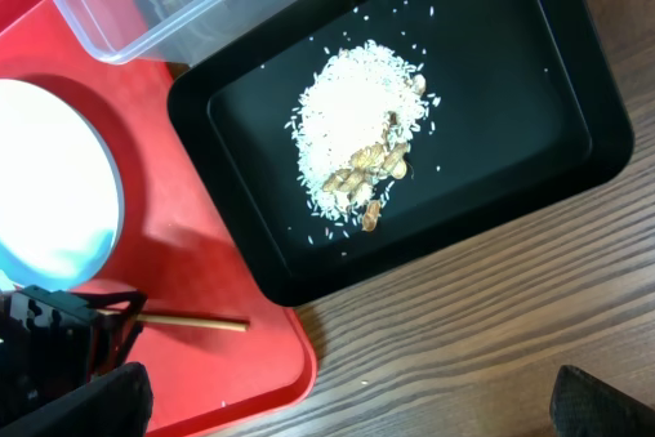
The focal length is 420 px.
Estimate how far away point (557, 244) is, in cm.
30.7
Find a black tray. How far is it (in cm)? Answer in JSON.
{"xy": [530, 141], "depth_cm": 29.1}
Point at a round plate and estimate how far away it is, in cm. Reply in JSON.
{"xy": [32, 186], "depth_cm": 37.5}
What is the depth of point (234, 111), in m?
0.325
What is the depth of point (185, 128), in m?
0.304
